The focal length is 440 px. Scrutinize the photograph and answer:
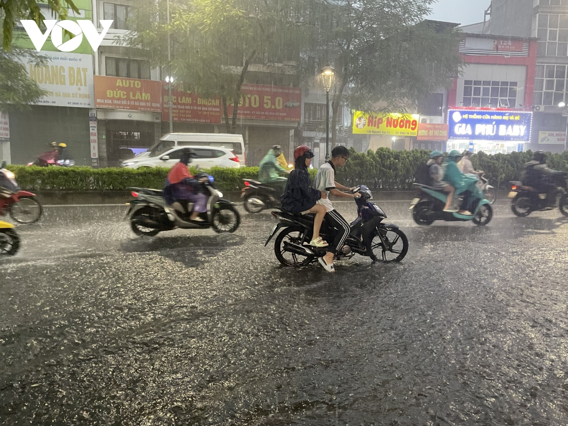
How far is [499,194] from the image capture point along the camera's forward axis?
17516mm

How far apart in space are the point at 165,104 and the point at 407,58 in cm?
1409

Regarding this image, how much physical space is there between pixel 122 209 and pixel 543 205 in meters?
10.4

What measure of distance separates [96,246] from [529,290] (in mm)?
6015

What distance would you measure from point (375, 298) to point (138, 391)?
2.65 metres

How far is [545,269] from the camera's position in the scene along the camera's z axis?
19.5 feet

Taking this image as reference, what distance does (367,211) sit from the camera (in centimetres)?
592

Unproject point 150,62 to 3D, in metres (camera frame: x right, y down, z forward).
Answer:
(-7.21, -8.15, 23.80)

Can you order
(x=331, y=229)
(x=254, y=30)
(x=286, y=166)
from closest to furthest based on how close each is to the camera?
1. (x=331, y=229)
2. (x=286, y=166)
3. (x=254, y=30)

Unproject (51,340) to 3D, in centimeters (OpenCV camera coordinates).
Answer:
(-184, 101, 349)

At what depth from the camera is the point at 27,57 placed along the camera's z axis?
22938mm

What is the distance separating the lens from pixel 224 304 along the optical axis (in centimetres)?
438

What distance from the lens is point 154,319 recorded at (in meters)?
3.96

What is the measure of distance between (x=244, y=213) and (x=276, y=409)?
27.5 feet

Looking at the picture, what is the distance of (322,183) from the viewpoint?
219 inches

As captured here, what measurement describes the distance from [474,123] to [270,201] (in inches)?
1139

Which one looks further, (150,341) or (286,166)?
(286,166)

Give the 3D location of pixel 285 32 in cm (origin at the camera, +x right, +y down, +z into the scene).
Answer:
(6, -912, 2222)

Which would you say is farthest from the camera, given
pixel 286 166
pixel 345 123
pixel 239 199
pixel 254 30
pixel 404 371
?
pixel 345 123

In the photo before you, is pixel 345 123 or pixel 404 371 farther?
pixel 345 123

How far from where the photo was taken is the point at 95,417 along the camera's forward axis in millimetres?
2473

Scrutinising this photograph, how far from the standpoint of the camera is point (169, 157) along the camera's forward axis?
1658 centimetres
